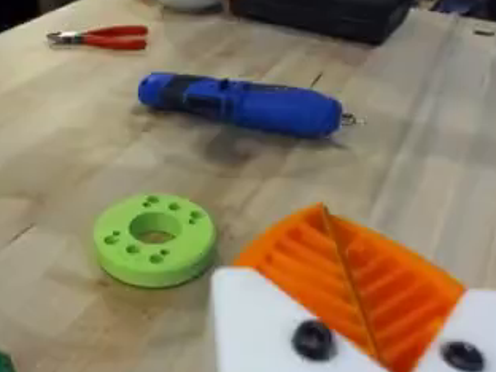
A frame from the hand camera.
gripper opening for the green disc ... 86 mm
